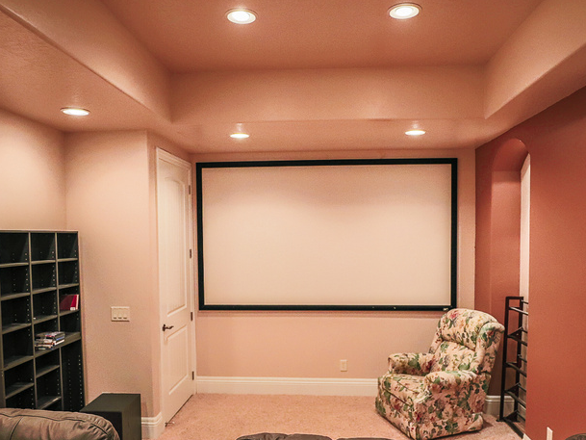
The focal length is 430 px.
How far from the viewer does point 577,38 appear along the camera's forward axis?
201 cm

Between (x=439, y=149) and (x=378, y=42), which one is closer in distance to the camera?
(x=378, y=42)

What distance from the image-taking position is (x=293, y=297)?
4439mm

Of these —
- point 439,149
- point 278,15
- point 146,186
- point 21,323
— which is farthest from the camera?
point 439,149

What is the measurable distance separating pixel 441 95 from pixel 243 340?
2.95 metres

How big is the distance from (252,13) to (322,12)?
1.24 ft

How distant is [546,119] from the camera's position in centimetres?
294

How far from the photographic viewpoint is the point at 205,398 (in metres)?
4.32

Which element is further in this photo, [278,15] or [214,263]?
[214,263]

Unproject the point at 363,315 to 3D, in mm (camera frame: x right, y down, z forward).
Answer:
(716, 982, 4364)

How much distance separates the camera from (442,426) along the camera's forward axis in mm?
3358

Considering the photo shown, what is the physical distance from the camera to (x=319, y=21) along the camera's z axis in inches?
99.7

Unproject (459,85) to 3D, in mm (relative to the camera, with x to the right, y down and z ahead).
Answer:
(1185, -946, 3180)

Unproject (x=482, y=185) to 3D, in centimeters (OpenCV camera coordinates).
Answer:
(178, -31, 412)

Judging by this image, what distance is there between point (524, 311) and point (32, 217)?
13.2ft

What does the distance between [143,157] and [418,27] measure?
2170 mm

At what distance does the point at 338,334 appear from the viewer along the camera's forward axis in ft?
14.4

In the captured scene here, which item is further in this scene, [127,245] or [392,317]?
[392,317]

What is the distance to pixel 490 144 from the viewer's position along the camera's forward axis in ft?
13.0

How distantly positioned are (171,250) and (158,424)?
148 cm

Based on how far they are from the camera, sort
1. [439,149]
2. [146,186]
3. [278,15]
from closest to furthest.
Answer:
[278,15]
[146,186]
[439,149]

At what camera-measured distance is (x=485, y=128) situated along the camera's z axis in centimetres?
349

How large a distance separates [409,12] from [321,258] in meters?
2.53
